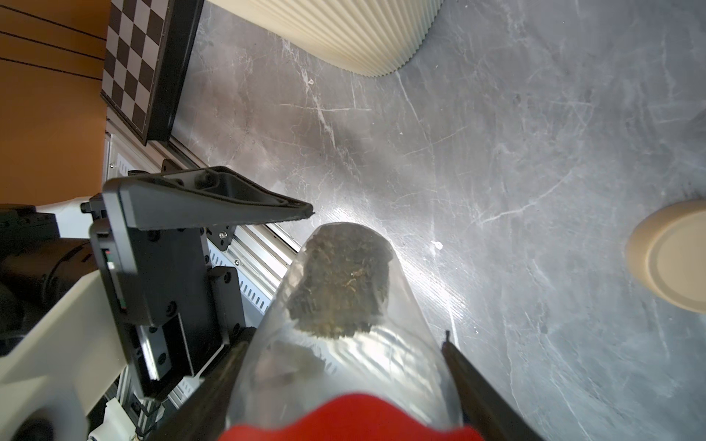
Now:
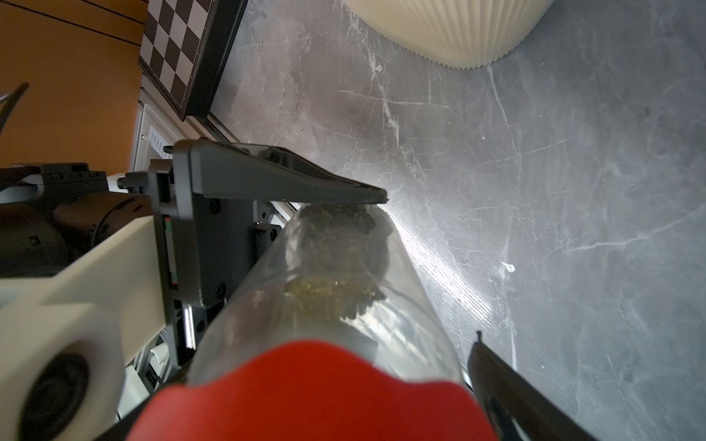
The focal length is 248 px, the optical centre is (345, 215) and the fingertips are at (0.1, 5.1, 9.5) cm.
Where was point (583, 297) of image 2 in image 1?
[498, 263]
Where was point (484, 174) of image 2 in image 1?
[406, 164]
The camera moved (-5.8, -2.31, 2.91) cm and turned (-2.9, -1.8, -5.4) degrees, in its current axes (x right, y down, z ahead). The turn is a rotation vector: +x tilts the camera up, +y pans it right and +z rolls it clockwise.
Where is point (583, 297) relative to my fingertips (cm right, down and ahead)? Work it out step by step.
In image 1: (498, 263)
Lens distortion: small
Without the rotation = (498, 263) rotated by (2.9, 1.8, 5.4) degrees = (503, 266)
Shift in x = 503 - 583 = -80 px
Pixels from centre = 503 - 345 = 158 px
Depth = (focal length * move right - pixels from centre * move ahead) / shift = (248 * (-5.8) - 158 * 2.91) / (-80) = (-1438.4 - 459.78) / (-80) = -1898.18 / (-80) = 23.7 cm
Right of the camera ≈ 22.9 cm
Down from the camera ≈ 7.4 cm
Offset = (right, down, depth) - fingertips = (22.9, 7.4, 23.7) - (0.1, 5.1, 9.5) = (22.8, 2.3, 14.2) cm
Would closing now pinch that exact spot? no
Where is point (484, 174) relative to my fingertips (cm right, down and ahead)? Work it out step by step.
In image 1: (406, 164)
Lens distortion: small
Without the rotation = (406, 164) rotated by (2.9, 1.8, 5.4) degrees = (420, 157)
Shift in x = 420 - 484 = -64 px
Pixels from centre = 420 - 345 = 75 px
Depth = (focal length * move right - pixels from centre * move ahead) / shift = (248 * (-5.8) - 75 * 2.91) / (-64) = (-1438.4 - 218.25) / (-64) = -1656.65 / (-64) = 25.9 cm
Right of the camera ≈ 14.5 cm
Down from the camera ≈ -4.0 cm
Offset = (right, down, depth) - fingertips = (14.5, -4.0, 25.9) - (0.1, 5.1, 9.5) = (14.4, -9.1, 16.4) cm
Would closing now pinch that exact spot? no
